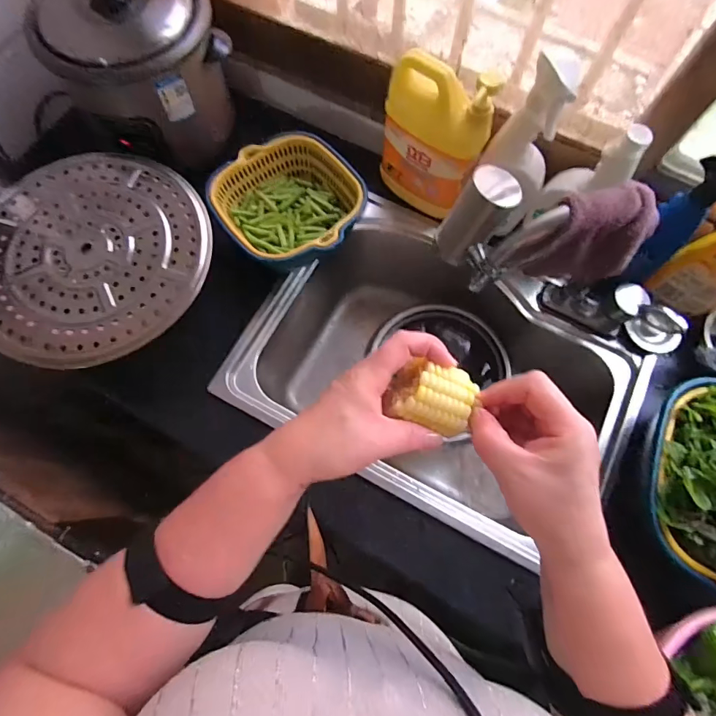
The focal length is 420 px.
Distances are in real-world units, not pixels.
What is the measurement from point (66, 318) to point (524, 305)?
0.659 m

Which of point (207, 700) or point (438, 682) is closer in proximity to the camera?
point (207, 700)

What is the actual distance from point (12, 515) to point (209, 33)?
28.12 inches

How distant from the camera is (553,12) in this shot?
1.541ft

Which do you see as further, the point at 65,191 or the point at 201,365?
the point at 201,365

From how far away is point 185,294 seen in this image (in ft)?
1.776

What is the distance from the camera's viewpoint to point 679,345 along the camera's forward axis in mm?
624

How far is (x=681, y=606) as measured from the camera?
553 mm

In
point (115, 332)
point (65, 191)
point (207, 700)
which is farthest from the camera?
point (65, 191)

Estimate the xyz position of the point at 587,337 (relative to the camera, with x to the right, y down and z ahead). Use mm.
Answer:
(363, -33, 656)

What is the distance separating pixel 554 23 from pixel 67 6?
62.3cm

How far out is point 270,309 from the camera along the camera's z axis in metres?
0.657

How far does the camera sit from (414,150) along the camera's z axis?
0.597 metres

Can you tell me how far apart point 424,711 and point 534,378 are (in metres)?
0.200

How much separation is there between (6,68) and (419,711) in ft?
3.175

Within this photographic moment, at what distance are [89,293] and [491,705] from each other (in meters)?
0.589

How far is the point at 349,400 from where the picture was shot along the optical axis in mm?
276

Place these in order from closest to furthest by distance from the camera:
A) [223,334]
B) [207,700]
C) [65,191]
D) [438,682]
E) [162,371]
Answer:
[207,700] → [438,682] → [65,191] → [162,371] → [223,334]

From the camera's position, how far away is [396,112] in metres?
0.571

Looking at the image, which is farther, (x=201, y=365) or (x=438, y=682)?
(x=201, y=365)

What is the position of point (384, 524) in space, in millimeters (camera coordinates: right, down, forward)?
(36, 227, 568)

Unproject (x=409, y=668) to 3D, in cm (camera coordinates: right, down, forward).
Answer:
(3.2, 19.5, 26.1)

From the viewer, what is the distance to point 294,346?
0.733 metres
